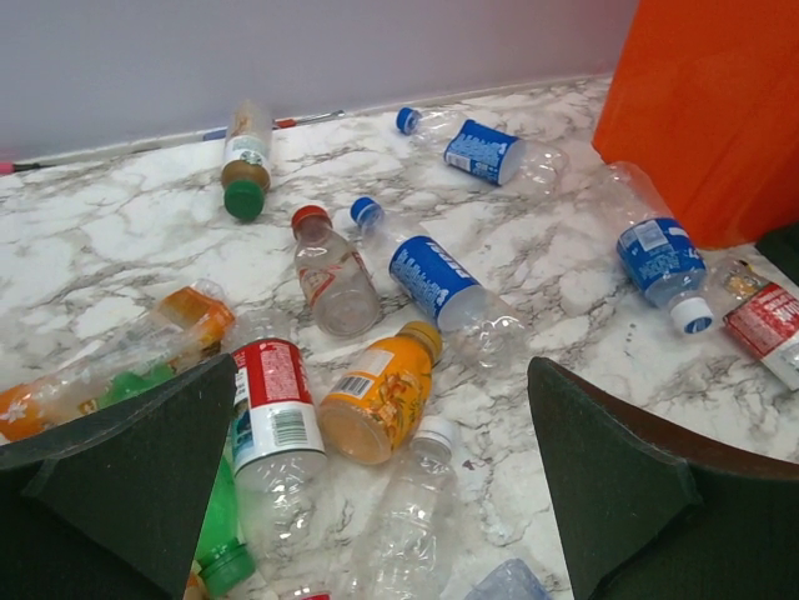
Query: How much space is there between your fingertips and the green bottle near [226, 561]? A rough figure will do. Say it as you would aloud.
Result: twenty-three centimetres
